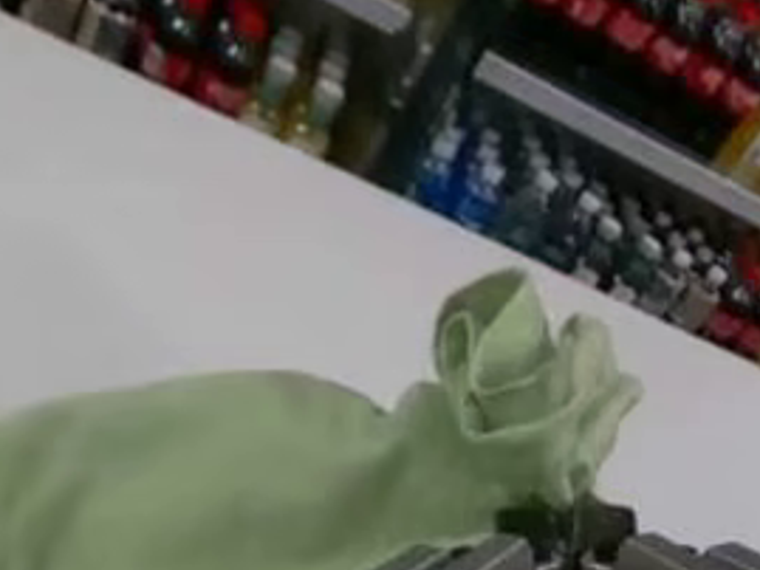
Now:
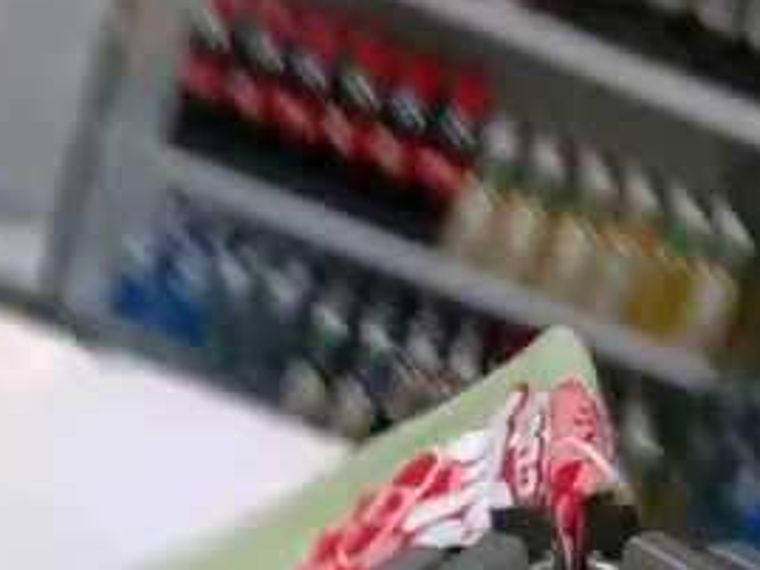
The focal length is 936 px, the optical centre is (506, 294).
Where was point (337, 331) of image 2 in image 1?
out of view
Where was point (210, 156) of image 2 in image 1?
out of view
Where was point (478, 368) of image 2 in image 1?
out of view
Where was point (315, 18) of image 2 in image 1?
out of view
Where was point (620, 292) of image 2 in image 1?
out of view
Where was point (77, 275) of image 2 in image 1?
out of view
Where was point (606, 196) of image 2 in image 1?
out of view
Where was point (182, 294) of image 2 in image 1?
out of view
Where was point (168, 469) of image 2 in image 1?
out of view
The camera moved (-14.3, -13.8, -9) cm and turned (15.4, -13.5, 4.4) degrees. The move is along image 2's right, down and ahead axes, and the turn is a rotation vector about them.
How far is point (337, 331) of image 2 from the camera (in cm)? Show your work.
Match in image 1: out of view, so can't triangulate
Depth ≈ 138.0 cm
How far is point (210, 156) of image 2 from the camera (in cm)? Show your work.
Match in image 1: out of view, so can't triangulate
Depth ≈ 132.0 cm
